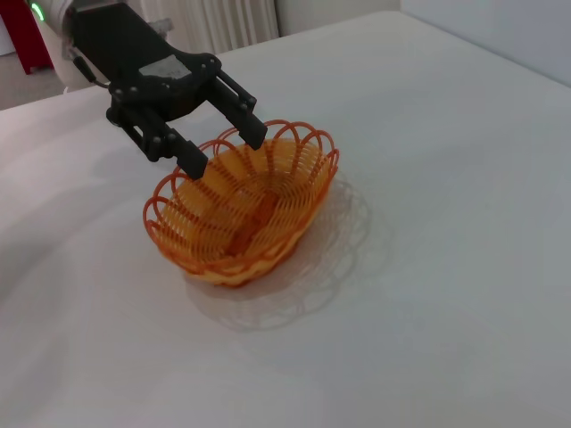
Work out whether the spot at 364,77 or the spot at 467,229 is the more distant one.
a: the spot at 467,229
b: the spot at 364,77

b: the spot at 364,77

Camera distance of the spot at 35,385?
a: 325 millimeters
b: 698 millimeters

a: 325 millimeters

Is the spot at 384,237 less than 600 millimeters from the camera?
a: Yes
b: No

a: Yes

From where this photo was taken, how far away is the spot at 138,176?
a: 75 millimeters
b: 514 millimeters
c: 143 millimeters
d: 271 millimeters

b: 514 millimeters

